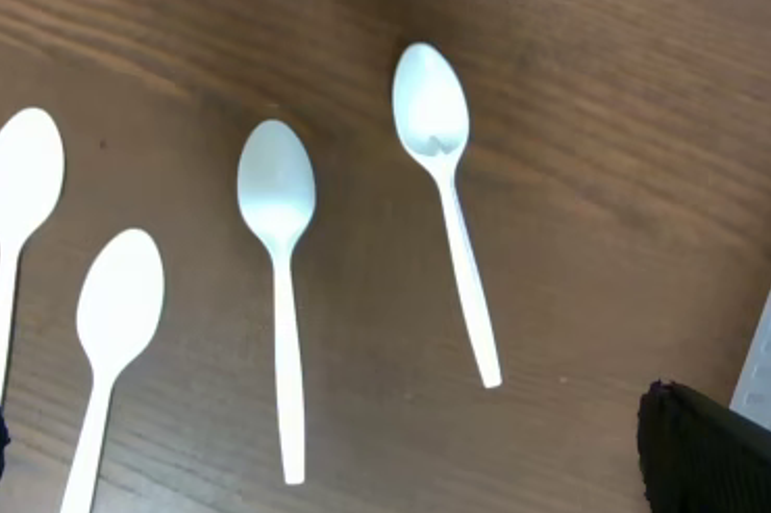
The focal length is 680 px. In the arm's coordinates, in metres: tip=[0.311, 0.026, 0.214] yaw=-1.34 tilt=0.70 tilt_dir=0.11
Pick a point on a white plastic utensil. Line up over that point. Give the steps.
White plastic utensil: at (430, 113)
Spot straight below the gripper: (258, 369)
Error right in the image: about 0.080 m
Error up in the image: about 0.123 m
Image right, in the arm's axes = (cos(yaw), sin(yaw)) = (cos(-1.34), sin(-1.34)) = (0.229, -0.973)
Image up, in the arm's axes = (-sin(yaw), cos(yaw)) = (0.973, 0.229)
Move = error right * image right + error up * image up = 0.080 * (0.229, -0.973) + 0.123 * (0.973, 0.229) = (0.138, -0.050) m
Goal = tip + move = (0.311, 0.026) + (0.138, -0.050) = (0.449, -0.024) m
Length of the move = sqrt(0.138^2 + (-0.050)^2) = 0.147 m
Lined up before the move (within 0.02 m)? 0.147 >= 0.02, so no
